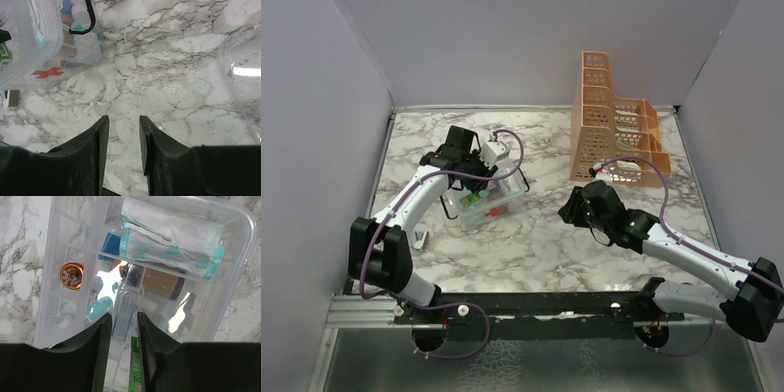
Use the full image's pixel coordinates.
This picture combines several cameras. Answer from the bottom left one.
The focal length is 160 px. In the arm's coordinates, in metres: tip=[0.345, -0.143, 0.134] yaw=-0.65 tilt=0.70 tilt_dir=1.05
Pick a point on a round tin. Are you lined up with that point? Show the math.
Round tin: pixel (72, 275)
Spot straight below the gripper: (134, 294)
Gap right in the image ≈ -0.051 m
Gap up in the image ≈ 0.037 m
Image right, in the arm's axes = (cos(yaw), sin(yaw)) = (cos(-0.65), sin(-0.65)) = (0.796, -0.605)
Image up, in the arm's axes = (-sin(yaw), cos(yaw)) = (0.605, 0.796)
Move = gap right × image right + gap up × image up = -0.051 × (0.796, -0.605) + 0.037 × (0.605, 0.796) = (-0.018, 0.060) m
Goal = tip + move = (0.345, -0.143) + (-0.018, 0.060) = (0.327, -0.083) m
Distance to move = √((-0.018)² + 0.060²) = 0.063 m
Lined up (within 0.02 m)? 0.063 ≥ 0.02, so no
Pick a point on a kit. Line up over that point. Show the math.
Kit: pixel (244, 224)
Spot straight below the gripper: (134, 294)
Gap right in the image ≈ 0.093 m
Gap up in the image ≈ 0.076 m
Image right, in the arm's axes = (cos(yaw), sin(yaw)) = (cos(-0.65), sin(-0.65)) = (0.796, -0.605)
Image up, in the arm's axes = (-sin(yaw), cos(yaw)) = (0.605, 0.796)
Move = gap right × image right + gap up × image up = 0.093 × (0.796, -0.605) + 0.076 × (0.605, 0.796) = (0.120, 0.004) m
Goal = tip + move = (0.345, -0.143) + (0.120, 0.004) = (0.465, -0.139) m
Distance to move = √(0.120² + 0.004²) = 0.120 m
Lined up before the move (within 0.02 m)? 0.120 ≥ 0.02, so no
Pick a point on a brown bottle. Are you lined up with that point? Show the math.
Brown bottle: pixel (159, 282)
Spot straight below the gripper: (134, 294)
Gap right in the image ≈ 0.037 m
Gap up in the image ≈ 0.022 m
Image right, in the arm's axes = (cos(yaw), sin(yaw)) = (cos(-0.65), sin(-0.65)) = (0.796, -0.605)
Image up, in the arm's axes = (-sin(yaw), cos(yaw)) = (0.605, 0.796)
Move = gap right × image right + gap up × image up = 0.037 × (0.796, -0.605) + 0.022 × (0.605, 0.796) = (0.043, -0.005) m
Goal = tip + move = (0.345, -0.143) + (0.043, -0.005) = (0.388, -0.148) m
Distance to move = √(0.043² + (-0.005)²) = 0.043 m
Lined up (within 0.02 m)? 0.043 ≥ 0.02, so no
